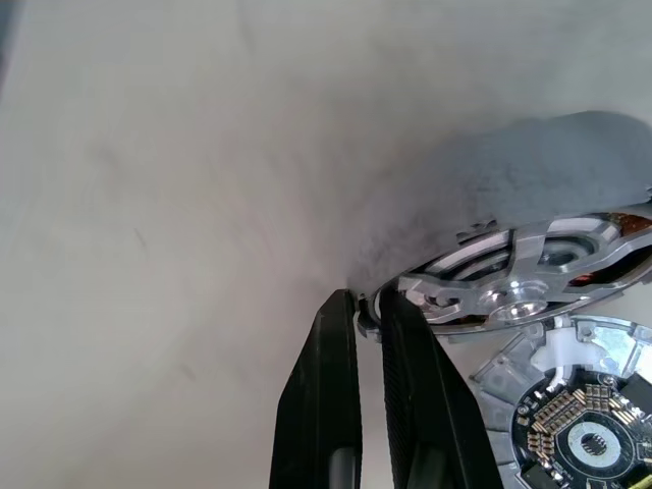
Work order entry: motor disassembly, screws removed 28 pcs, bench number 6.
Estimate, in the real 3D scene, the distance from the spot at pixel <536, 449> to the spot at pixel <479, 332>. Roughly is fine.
About 0.04 metres.
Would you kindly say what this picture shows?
It shows a black gripper holding a silver, spoked metal part by its edge, beside a round part with exposed electronics on a pale surface.
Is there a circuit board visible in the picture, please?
Yes, there is a circuit board visible.
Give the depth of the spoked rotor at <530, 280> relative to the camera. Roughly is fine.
About 0.09 metres.
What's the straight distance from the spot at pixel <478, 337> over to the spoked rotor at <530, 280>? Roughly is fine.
About 0.03 metres.
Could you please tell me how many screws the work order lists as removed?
28 pcs
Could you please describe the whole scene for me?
Two black gripper fingers reach in from the bottom edge and close around the rim of a silver, spoked metal part that looks like a piece of a motor. To the lower right is another round metal part with a dark circuit board and a pale ring at its centre. Both are on a plain, light grey surface, with a soft shadow above the spoked part.
